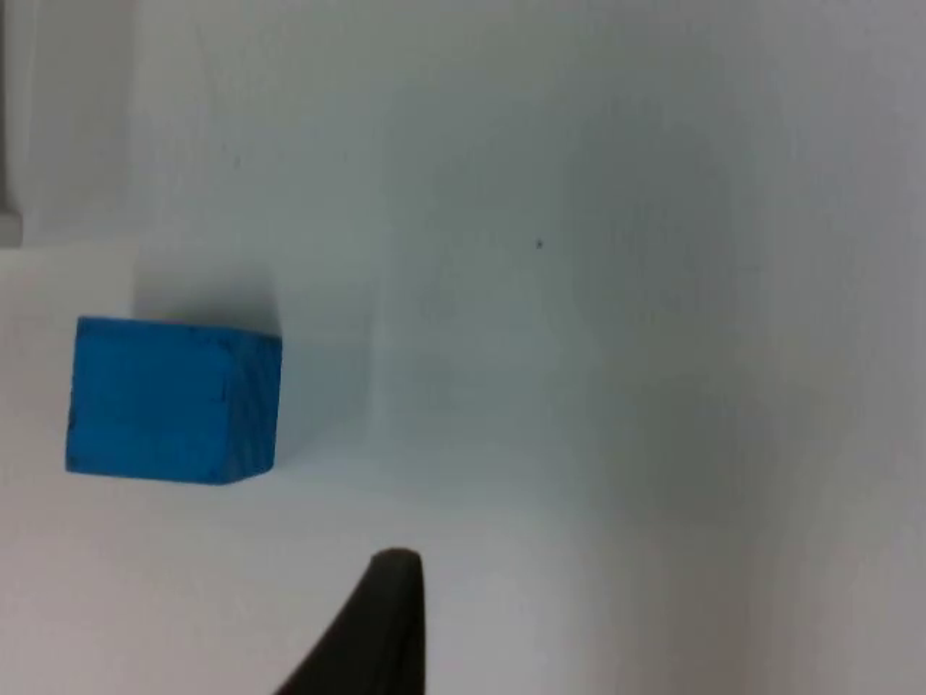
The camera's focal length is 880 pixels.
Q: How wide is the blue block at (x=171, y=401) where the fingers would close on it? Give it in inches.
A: Approx. 1.8 in
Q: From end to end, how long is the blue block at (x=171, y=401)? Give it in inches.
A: Approx. 2.6 in
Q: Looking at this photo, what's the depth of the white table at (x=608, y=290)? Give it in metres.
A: Approx. 0.303 m
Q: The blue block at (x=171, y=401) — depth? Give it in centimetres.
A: Approx. 26.6 cm
